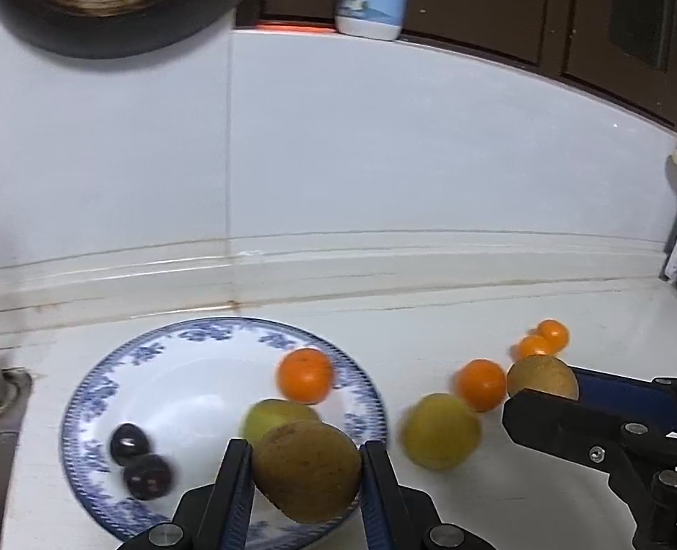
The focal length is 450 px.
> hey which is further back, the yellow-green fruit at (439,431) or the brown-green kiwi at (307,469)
the yellow-green fruit
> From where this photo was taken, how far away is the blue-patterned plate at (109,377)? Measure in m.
approximately 0.287 meters
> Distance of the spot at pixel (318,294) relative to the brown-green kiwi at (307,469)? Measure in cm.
approximately 33.0 centimeters
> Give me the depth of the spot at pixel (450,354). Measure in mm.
approximately 378 millimeters
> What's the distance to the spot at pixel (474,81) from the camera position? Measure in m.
approximately 0.385 meters
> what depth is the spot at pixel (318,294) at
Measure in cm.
approximately 42.8 centimeters
